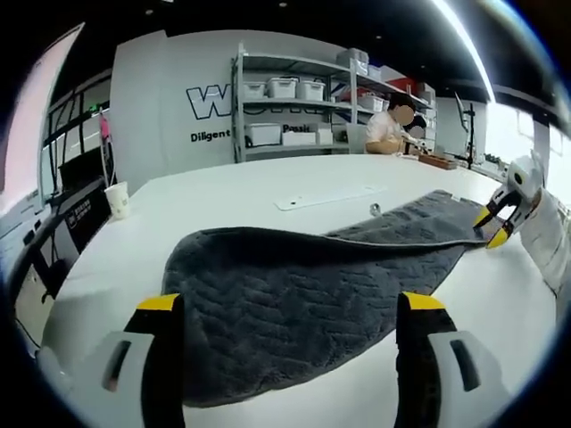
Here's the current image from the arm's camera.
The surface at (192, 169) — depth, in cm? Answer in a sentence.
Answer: The depth of the surface at (192, 169) is 226.7 centimetres.
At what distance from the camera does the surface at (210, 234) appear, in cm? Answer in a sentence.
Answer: The surface at (210, 234) lies at roughly 19.2 centimetres from the camera.
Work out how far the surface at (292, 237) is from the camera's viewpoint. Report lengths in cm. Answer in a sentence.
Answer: From where the picture was taken, the surface at (292, 237) is about 19.6 centimetres away.
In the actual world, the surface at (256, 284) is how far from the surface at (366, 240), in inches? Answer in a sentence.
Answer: Measured in 3D, the distance from the surface at (256, 284) to the surface at (366, 240) is 6.2 inches.
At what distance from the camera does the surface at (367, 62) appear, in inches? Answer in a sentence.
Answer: The depth of the surface at (367, 62) is 79.8 inches.
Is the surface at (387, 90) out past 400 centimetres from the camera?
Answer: No.
